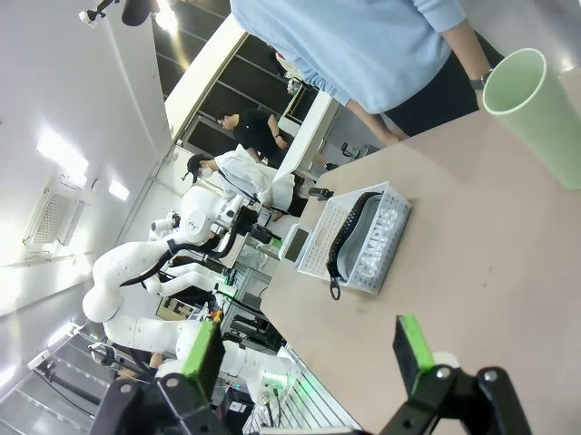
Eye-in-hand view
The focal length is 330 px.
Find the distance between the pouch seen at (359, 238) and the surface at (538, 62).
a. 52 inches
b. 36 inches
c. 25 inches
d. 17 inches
d
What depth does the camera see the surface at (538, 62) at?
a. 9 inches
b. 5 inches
a
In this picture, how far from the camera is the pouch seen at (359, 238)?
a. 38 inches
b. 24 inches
b
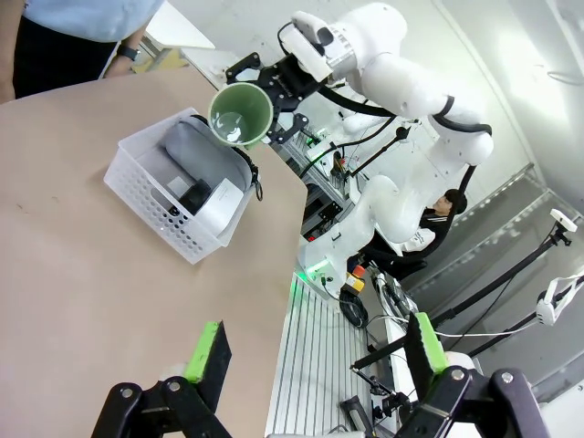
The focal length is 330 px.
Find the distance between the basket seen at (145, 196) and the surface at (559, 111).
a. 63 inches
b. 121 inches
b
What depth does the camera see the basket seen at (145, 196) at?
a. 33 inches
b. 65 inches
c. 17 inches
c
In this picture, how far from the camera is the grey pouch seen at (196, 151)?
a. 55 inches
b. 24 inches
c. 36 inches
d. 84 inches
b
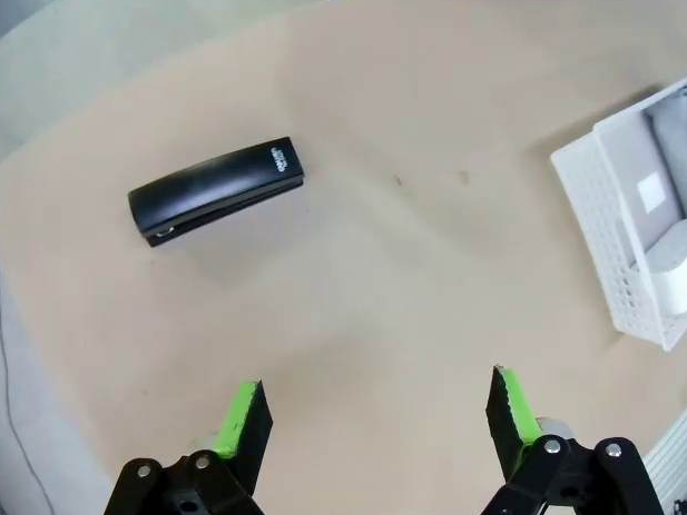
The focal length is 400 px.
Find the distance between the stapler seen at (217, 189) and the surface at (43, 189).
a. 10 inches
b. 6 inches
b
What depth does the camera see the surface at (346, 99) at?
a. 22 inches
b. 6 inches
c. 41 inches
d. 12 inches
d
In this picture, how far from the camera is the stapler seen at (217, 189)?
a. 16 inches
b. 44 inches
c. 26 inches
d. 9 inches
d
